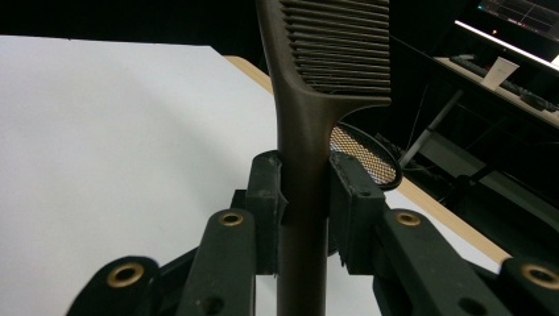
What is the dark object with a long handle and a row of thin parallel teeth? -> A comb
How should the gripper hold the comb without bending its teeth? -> Grip it by the handle
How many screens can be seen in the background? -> One
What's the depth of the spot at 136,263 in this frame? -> 58 mm
